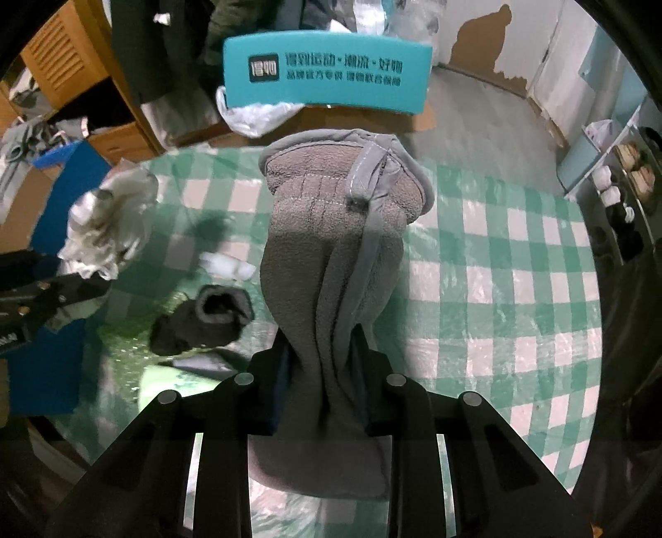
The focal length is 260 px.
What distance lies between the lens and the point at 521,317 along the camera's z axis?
0.19m

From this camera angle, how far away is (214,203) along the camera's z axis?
23.9cm

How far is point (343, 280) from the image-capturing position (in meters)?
0.10

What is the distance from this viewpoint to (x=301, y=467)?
0.339 feet

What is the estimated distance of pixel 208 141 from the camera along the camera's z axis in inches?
21.93

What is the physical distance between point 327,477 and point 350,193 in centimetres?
13.7

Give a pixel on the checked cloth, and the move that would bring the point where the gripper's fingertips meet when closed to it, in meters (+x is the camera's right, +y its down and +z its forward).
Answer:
(513,298), offset (0.191, -0.006, 0.071)

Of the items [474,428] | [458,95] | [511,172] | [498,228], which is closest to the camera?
[474,428]

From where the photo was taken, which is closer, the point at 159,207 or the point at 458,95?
the point at 159,207

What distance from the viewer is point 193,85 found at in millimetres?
385

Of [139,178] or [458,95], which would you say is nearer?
[139,178]

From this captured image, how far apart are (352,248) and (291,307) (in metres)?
0.04

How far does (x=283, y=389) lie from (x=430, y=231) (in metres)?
0.20

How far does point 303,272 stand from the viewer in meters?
0.10

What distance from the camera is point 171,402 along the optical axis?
0.200ft

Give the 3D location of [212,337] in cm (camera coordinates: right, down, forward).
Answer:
(-7.8, 5.1, 17.0)

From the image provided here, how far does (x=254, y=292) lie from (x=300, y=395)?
4.97 inches

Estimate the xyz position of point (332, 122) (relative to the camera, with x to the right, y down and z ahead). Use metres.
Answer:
(0.022, -0.265, 0.413)
